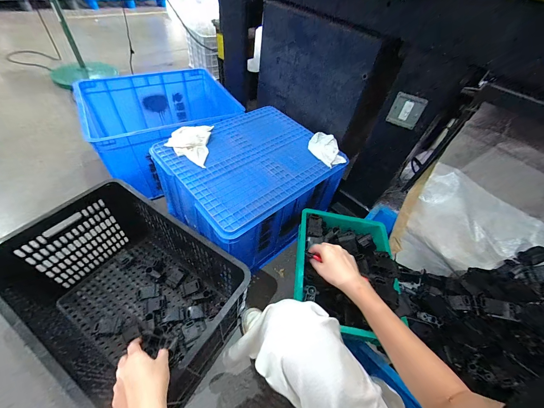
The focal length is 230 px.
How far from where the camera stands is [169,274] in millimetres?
836

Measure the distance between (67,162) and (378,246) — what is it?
144.9 cm

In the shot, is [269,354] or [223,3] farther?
[223,3]

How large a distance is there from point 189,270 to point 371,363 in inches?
25.31

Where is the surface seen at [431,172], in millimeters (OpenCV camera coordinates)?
(518, -103, 750)

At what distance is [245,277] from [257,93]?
87.9cm

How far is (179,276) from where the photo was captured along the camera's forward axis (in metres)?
0.820

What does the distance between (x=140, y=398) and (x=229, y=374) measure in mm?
451

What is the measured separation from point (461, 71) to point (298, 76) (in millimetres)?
544

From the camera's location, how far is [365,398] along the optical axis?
0.344 meters

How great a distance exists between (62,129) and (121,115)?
443mm

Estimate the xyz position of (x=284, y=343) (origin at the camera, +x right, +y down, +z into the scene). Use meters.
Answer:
(0.019, 0.215, 0.355)

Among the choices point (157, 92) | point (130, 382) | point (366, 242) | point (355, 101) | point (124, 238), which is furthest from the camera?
point (157, 92)

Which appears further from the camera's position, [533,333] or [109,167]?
[109,167]

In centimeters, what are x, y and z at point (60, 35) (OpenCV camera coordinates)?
(-156.0, -124.0, 170.1)

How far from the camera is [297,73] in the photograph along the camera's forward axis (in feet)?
2.991

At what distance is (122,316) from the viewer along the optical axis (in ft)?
2.439

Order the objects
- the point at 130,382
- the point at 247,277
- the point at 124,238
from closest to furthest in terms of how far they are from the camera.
the point at 130,382
the point at 247,277
the point at 124,238

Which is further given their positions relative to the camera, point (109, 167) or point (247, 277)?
point (109, 167)

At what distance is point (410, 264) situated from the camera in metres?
0.863

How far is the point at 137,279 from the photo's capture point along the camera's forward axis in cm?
82.3

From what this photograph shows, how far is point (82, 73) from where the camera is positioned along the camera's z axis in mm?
1627

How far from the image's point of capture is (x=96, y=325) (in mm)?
705
